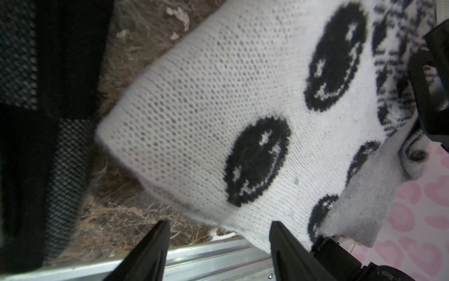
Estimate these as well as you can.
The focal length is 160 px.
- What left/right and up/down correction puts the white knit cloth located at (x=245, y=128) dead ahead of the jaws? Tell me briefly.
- Approximately 15 millimeters right and 52 millimeters up.
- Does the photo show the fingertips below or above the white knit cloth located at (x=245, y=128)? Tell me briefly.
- In the photo, the fingertips are below the white knit cloth located at (x=245, y=128).
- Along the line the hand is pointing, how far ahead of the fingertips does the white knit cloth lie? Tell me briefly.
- Around 24 millimeters forward.
